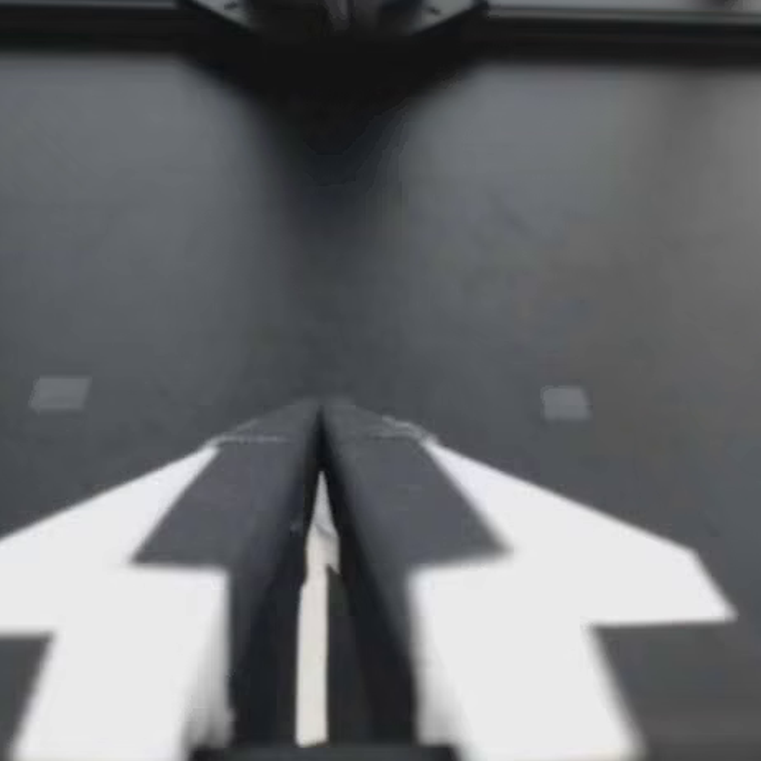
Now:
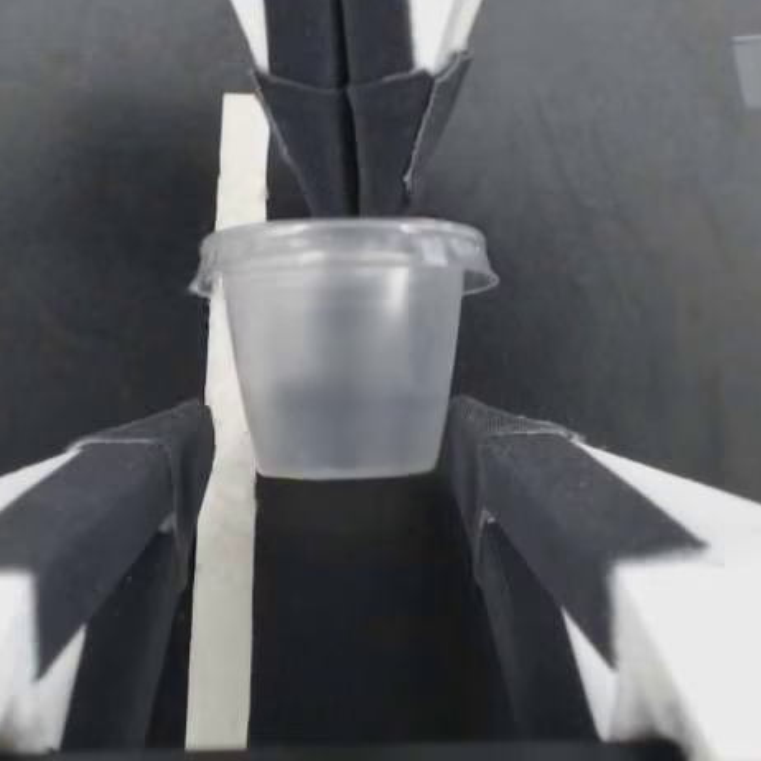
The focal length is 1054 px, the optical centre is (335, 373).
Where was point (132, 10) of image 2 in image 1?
[266, 383]
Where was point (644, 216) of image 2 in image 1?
[499, 461]
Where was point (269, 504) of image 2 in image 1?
[333, 574]
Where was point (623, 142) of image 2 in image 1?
[489, 431]
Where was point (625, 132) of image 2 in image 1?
[490, 427]
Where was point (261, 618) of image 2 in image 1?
[331, 616]
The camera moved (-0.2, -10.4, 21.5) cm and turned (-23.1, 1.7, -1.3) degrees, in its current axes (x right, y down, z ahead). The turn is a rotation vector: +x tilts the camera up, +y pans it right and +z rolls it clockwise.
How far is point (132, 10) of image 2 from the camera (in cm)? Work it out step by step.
Same point in image 1: (266, 383)
Lens distortion: small
With the camera's turn undone = (266, 383) rotated by (23.1, -1.7, 1.3) degrees = (232, -68)
Shift in x = 232 - 132 = 100 px
Pixels from centre = 232 - 335 = -103 px
Depth = (focal length · move right - pixels from centre · move ahead) / shift = (1054 · (-0.2) - (-103) · 21.5) / 100 = (-210.8 - (-2214.5)) / 100 = 2003.7 / 100 = 20.0 cm
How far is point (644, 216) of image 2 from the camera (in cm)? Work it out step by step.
Same point in image 1: (499, 461)
Lens distortion: small
With the camera's turn undone = (499, 461) rotated by (23.1, -1.7, 1.3) degrees = (477, 28)
Shift in y = 28 - 216 = -188 px
Pixels from centre = 28 - 373 = -345 px
Depth = (focal length · move down - pixels from centre · move ahead) / shift = (1054 · (-10.4) - (-345) · 21.5) / (-188) = (-10961.6 - (-7417.5)) / (-188) = -3544.1 / (-188) = 18.9 cm
